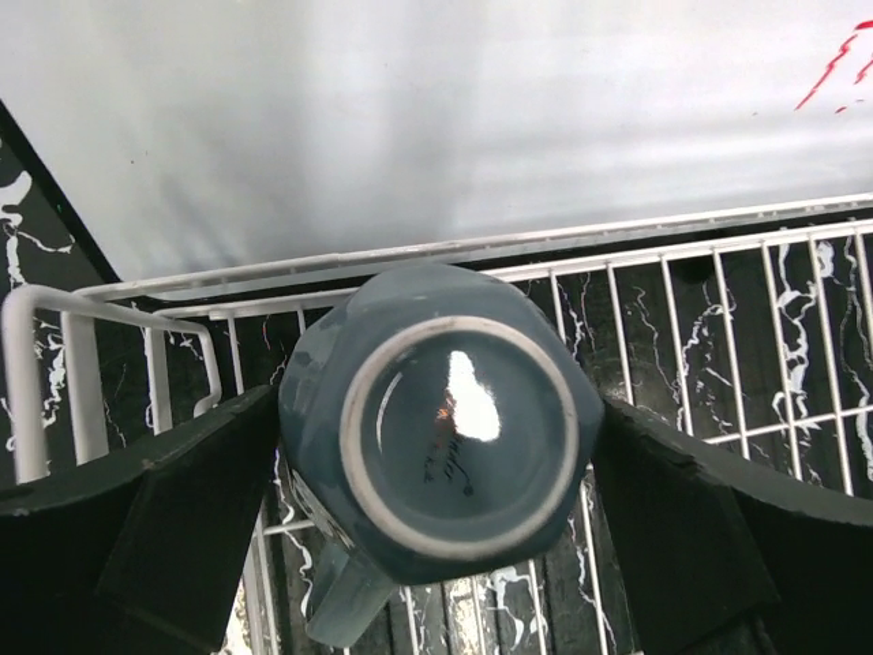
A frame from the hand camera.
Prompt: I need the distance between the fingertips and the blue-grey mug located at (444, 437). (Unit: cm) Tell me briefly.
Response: approx 5.2 cm

